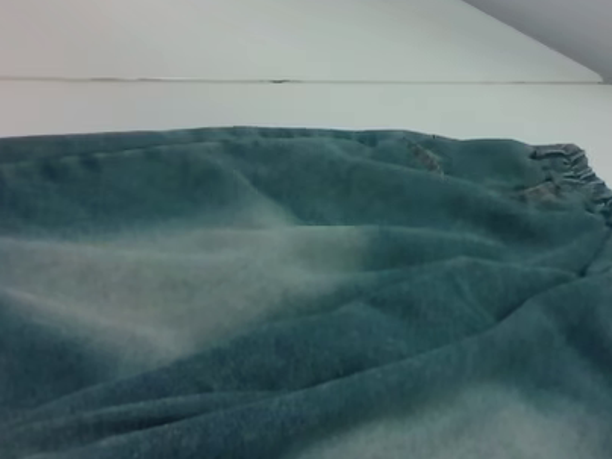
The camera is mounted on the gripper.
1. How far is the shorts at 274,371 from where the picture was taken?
~29.5 cm
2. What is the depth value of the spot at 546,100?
~80.0 cm
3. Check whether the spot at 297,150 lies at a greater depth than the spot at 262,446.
yes
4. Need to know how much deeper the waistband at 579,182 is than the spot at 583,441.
~21.2 cm
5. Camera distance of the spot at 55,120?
~46.7 cm
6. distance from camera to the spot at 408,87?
~71.0 cm
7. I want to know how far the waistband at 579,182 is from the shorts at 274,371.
~32.6 cm
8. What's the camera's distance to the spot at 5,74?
~49.7 cm
